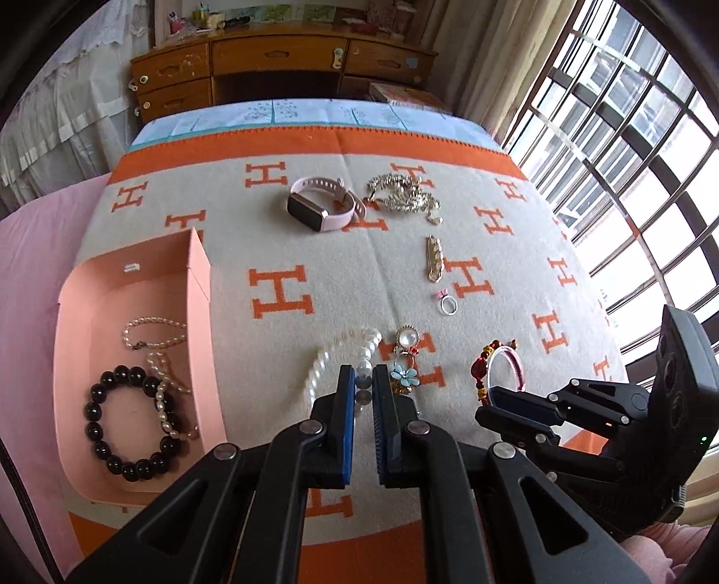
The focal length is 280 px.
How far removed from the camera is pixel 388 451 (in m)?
0.072

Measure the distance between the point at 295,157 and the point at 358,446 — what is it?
0.993ft

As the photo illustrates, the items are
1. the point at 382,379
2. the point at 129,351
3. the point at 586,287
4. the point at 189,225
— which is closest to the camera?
the point at 382,379

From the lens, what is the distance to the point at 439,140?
373mm

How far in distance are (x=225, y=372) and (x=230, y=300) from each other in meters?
0.056

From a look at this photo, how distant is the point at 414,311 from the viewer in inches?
8.71

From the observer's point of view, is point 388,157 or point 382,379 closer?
point 382,379

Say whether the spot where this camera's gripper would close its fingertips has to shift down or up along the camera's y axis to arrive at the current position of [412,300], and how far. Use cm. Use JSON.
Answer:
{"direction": "up", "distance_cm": 3.8}

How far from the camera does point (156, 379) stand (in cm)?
14.7

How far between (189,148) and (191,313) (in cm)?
27.6

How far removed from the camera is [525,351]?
226 millimetres

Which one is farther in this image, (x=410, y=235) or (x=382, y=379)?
(x=410, y=235)

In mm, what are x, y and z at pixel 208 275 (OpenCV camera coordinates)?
(-120, -23, 198)

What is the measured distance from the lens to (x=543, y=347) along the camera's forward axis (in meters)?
0.232

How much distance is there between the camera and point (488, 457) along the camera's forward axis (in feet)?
0.213

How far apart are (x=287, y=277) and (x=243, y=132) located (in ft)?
0.816

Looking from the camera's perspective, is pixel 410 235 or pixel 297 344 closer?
pixel 297 344

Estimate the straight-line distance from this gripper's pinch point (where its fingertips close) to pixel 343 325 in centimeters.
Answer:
7.8

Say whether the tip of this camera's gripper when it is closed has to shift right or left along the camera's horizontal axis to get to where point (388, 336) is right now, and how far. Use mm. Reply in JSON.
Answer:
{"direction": "right", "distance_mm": 23}

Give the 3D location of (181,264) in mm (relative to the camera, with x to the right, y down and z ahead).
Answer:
(-140, -32, 186)

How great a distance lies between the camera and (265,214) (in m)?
0.239

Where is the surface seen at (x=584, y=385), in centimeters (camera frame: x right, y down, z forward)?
(16.7, 5.9, 14.6)

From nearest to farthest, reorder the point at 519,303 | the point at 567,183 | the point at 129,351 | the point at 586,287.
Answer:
the point at 129,351 < the point at 519,303 < the point at 586,287 < the point at 567,183

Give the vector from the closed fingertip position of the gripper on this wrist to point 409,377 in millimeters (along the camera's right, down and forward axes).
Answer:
(38, 18, 64)

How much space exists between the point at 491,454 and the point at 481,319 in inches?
7.27

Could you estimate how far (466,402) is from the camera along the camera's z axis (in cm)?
19.4

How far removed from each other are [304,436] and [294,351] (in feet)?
0.390
